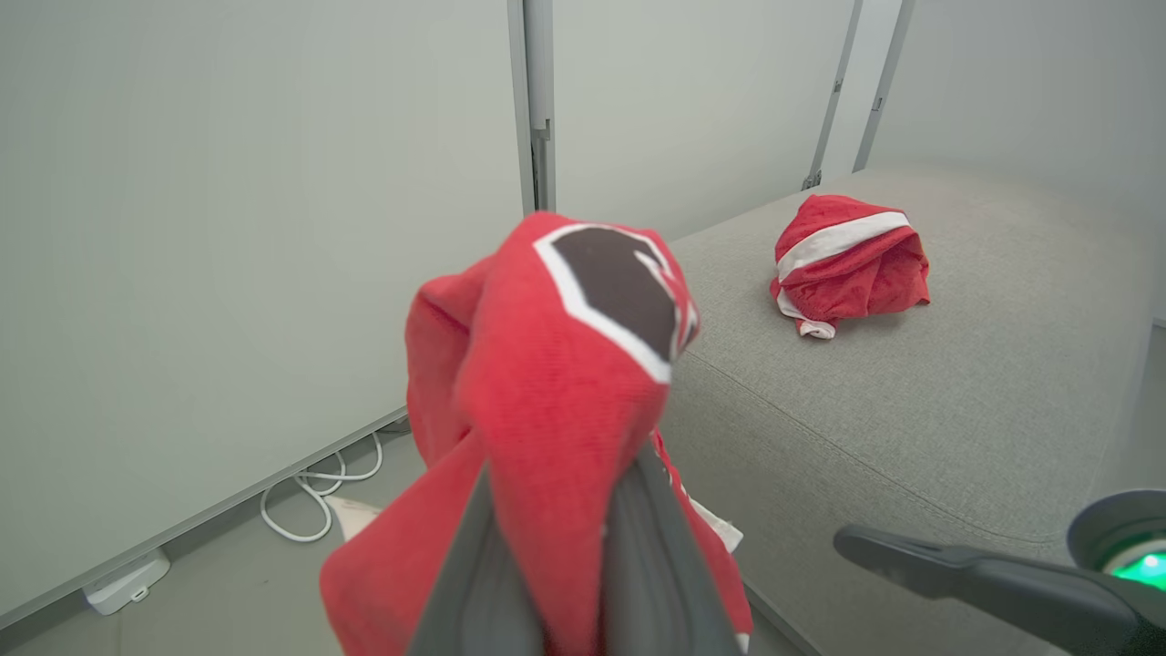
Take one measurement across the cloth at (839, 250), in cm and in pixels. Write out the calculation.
Physical size ≈ 13.3 cm
Endpoints: (819, 196), (864, 316)
Size in pixels = √((864 − 819)² + (316 − 196)²) = 128 px
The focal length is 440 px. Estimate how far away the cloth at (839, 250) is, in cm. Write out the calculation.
Distance from the camera = focal length × physical size ÷ size in pixels = 440 × 13.3 ÷ 128 = 45.7 cm
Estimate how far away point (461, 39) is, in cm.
59.2
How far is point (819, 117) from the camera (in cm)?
132.8
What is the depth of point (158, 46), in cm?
40.1
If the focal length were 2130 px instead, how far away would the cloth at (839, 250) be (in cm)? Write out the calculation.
Distance from the camera = focal length × physical size ÷ size in pixels = 2130 × 13.3 ÷ 128 = 221.3 cm
